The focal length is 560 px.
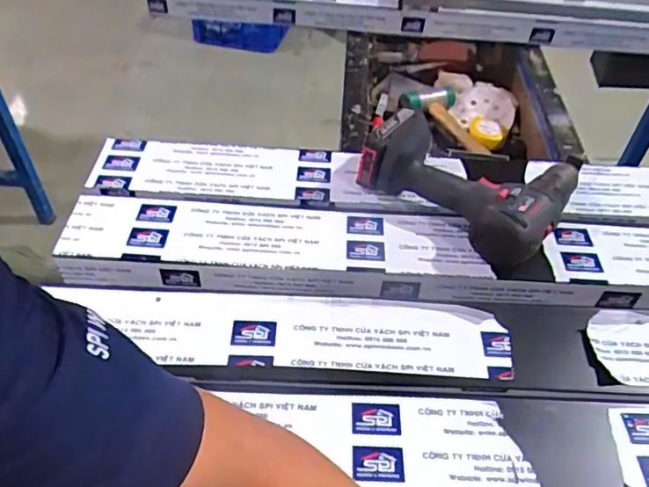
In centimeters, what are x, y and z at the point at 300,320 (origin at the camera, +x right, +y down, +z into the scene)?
(-2.5, 7.8, 57.4)

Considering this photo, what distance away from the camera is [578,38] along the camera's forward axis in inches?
43.54

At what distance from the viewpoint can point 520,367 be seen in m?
0.552

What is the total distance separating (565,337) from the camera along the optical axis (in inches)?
22.67

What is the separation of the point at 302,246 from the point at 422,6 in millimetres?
749

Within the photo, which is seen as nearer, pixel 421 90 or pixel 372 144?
pixel 372 144

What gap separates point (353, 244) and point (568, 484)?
32.4 cm

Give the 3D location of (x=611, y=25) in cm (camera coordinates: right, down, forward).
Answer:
(54.2, -41.1, 106.7)

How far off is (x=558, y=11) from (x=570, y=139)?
30.9cm

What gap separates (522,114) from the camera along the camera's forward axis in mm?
1105

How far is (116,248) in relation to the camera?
645 mm

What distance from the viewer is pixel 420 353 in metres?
0.558

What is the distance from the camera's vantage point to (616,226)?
704mm

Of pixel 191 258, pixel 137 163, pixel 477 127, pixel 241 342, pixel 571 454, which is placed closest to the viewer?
pixel 571 454

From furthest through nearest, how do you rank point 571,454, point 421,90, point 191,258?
point 421,90, point 191,258, point 571,454

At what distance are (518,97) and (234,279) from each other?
730mm

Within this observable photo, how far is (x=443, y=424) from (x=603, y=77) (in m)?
1.062

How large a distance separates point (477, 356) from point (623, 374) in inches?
5.56

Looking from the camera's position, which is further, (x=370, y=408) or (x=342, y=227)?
(x=342, y=227)

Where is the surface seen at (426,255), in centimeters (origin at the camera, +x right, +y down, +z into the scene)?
(11.9, 1.4, 66.1)

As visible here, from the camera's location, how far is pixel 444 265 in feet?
2.117

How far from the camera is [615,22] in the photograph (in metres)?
1.078

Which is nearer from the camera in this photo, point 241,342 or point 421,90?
point 241,342
